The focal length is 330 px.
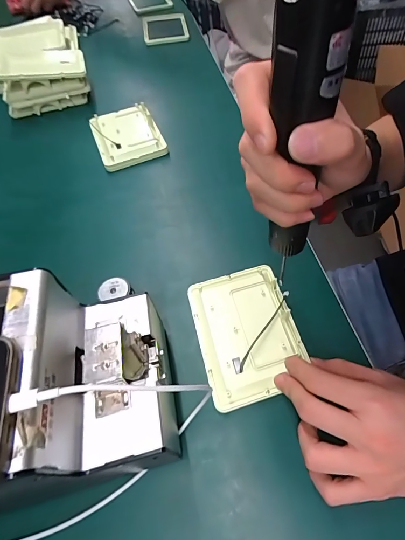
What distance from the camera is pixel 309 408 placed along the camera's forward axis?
264mm

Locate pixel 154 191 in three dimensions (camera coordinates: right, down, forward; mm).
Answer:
(-66, -114, 474)

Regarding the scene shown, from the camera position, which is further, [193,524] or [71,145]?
[71,145]

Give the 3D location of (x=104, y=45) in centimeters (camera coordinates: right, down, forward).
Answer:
(-22.3, -51.5, 75.2)

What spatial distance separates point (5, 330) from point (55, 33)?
0.675 metres

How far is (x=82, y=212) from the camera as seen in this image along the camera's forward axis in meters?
0.467

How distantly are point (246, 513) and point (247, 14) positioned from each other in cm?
90.3

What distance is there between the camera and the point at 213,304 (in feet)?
1.174

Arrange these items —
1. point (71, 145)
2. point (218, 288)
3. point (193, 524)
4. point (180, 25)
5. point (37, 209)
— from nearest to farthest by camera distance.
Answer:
point (193, 524)
point (218, 288)
point (37, 209)
point (71, 145)
point (180, 25)

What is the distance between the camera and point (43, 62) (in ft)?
1.967

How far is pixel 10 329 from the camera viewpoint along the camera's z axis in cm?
22.5

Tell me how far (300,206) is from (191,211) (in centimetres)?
24.7

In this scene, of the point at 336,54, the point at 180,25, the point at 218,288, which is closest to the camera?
the point at 336,54

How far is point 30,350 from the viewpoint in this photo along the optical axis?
0.217m

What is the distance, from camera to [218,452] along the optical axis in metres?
0.302

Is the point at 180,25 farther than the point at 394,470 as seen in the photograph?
Yes

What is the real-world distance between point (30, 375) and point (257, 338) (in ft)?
0.642

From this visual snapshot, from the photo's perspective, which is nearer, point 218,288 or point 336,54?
point 336,54

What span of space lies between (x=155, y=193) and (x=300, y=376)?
0.313 meters

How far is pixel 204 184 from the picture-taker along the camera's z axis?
1.533 feet

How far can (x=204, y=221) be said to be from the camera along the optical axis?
1.442 feet

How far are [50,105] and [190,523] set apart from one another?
643 mm

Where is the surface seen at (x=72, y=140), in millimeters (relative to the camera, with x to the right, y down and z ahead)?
(-213, -216, 564)
